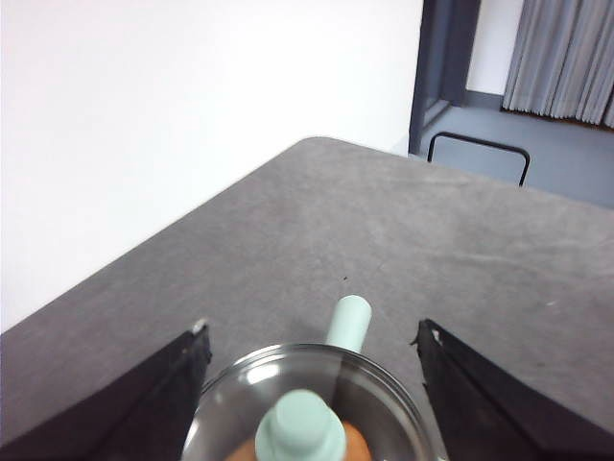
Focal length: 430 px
distance to the spot at pixel (185, 42) minus distance to the lid at (384, 394) = 31.8 cm
the lid at (384, 394) / the spot at pixel (185, 42) distance = 52.8 cm
distance camera to the spot at pixel (250, 43) = 70.6 cm
